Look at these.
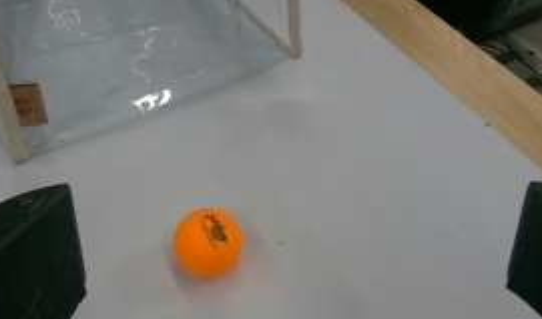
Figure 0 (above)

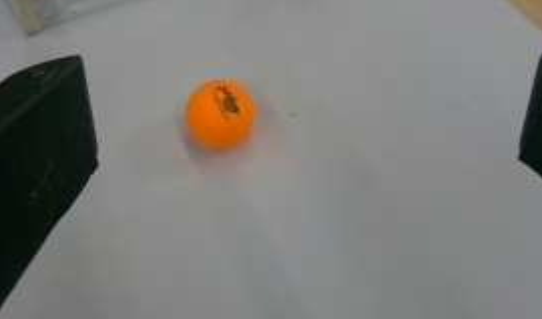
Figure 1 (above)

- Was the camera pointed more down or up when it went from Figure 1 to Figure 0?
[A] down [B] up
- [B]
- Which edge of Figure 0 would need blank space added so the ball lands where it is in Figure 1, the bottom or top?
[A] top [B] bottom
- [B]
